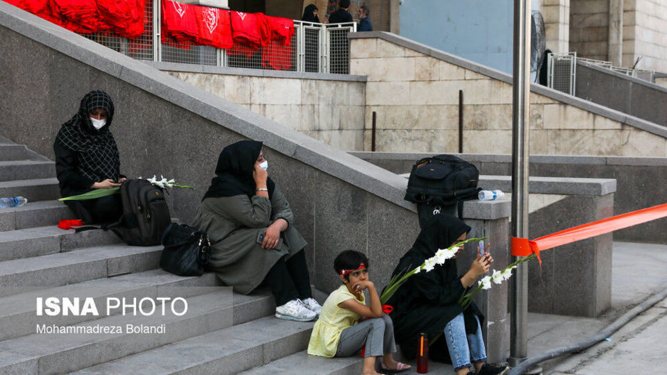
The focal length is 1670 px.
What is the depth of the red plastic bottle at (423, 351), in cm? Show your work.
Edge pixels: (422, 333), (422, 373)
Actual size ≈ 27.8 cm
Size in pixels = 373 − 333 = 40 px
Distance = focal length × actual size / size in pixels = 1670 × 27.8 / 40 = 1160.7 cm
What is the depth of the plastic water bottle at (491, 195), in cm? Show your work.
Edge pixels: (478, 195), (504, 194)
Actual size ≈ 19.4 cm
Size in pixels = √((504 − 478)² + (195 − 194)²) = 26 px
Distance = focal length × actual size / size in pixels = 1670 × 19.4 / 26 = 1246.1 cm
